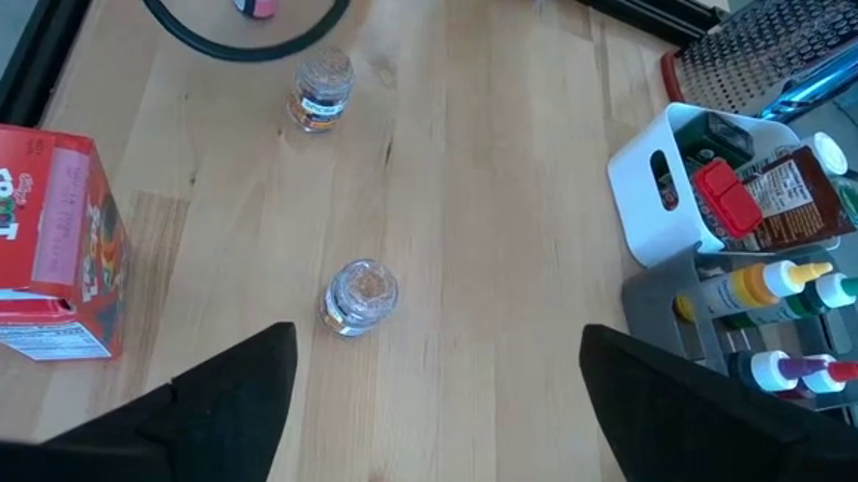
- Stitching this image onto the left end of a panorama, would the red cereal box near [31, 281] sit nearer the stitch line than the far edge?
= no
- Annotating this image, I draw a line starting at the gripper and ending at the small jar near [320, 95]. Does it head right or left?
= left
